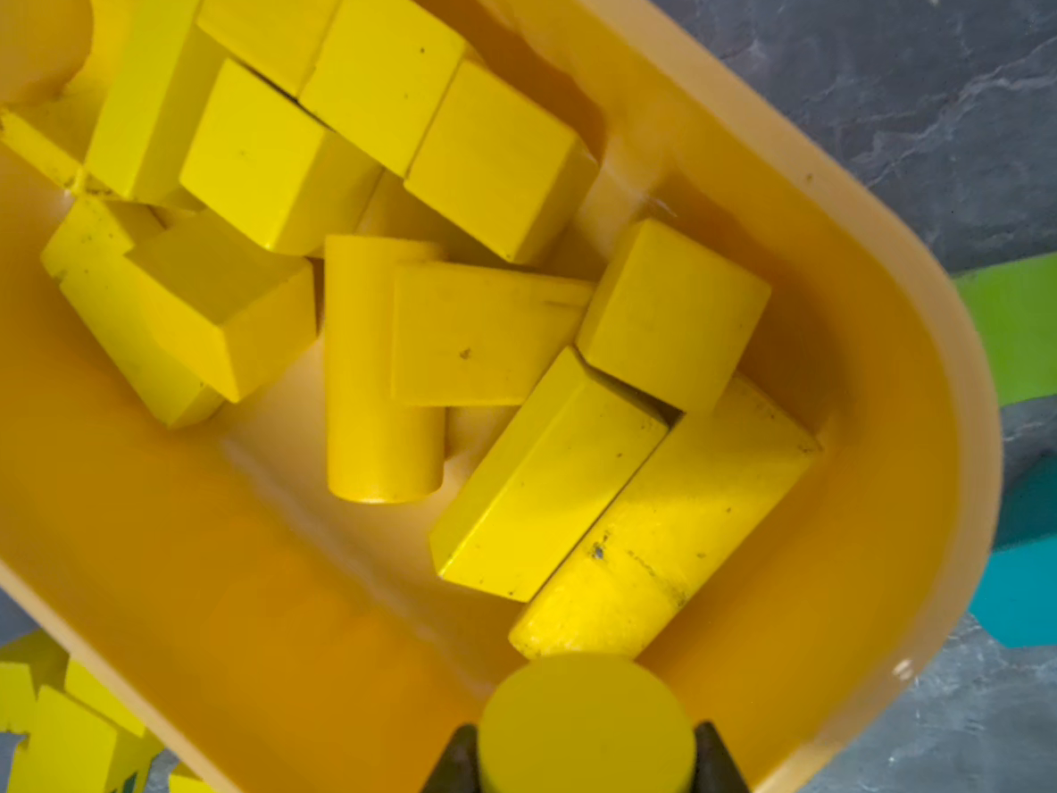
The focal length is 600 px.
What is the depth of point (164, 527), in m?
0.160
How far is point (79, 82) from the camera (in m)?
0.161
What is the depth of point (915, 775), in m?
0.166
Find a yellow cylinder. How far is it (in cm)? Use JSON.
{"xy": [586, 745], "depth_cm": 8.3}
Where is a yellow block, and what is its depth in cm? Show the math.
Position in the image: (580, 436)
Opposite edges: (491, 450), (590, 524)
Apparent size = sqrt((590 - 491)^2 + (524 - 450)^2) = 124 px
Real size ≈ 3.0 cm
Distance = focal length * real size / apparent size = 600 * 3.0 / 124 = 14.5 cm
